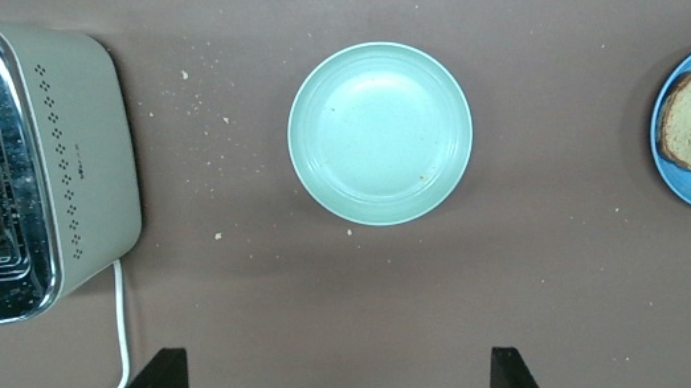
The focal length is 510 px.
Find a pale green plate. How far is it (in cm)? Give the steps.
Pixel: (381, 134)
Edge pixels: (287, 134), (473, 134)
Size in the image = 473 - 287 = 186 px
Real size ≈ 19.9 cm
Distance = focal length * real size / size in the image = 510 * 19.9 / 186 = 54.6 cm
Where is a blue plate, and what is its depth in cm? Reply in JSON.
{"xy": [687, 188], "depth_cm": 57.2}
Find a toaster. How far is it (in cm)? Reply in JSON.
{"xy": [80, 160], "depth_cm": 45.0}
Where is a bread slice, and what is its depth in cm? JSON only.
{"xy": [683, 122], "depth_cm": 55.1}
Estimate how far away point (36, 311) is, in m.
0.42
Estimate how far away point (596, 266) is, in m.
0.60
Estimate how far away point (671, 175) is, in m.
0.57
